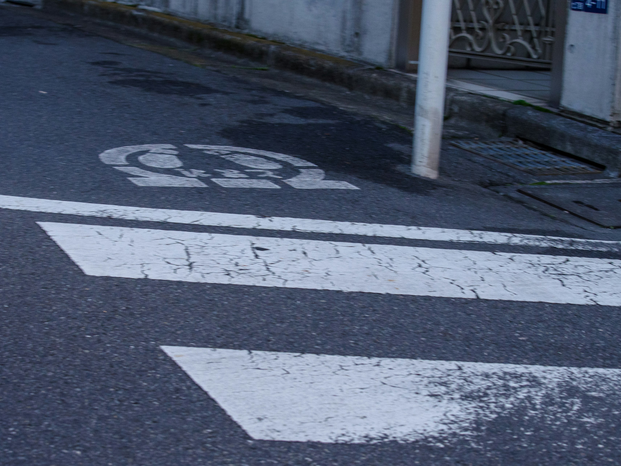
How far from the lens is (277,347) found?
600cm

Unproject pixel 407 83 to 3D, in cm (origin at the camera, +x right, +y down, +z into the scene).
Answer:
(100, -154, 1677)

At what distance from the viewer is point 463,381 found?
18.8 feet

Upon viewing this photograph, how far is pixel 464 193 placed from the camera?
1122 centimetres

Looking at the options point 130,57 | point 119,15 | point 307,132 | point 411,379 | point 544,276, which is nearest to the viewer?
point 411,379

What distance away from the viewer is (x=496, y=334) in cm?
660

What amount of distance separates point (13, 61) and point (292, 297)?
1092 cm

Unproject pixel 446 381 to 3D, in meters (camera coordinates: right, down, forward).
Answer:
(0.48, 0.52, 5.70)

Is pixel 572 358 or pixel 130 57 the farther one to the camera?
pixel 130 57

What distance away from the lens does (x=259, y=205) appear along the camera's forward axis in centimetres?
946

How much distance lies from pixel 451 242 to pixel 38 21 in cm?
1660

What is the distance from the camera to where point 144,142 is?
11.9 metres

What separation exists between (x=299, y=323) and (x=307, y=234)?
2.20 m

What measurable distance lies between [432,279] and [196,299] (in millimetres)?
1446

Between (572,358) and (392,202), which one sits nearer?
(572,358)

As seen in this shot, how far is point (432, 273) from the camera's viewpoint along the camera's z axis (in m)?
7.85

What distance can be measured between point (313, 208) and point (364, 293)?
2.48 metres

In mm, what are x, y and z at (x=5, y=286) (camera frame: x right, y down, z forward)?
(-1236, 217, 6590)

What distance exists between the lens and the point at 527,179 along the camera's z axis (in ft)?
40.4

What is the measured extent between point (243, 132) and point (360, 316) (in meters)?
6.56

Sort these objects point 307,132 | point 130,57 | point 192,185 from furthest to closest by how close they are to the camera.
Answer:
point 130,57 > point 307,132 > point 192,185

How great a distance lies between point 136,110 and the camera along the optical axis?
13816 mm
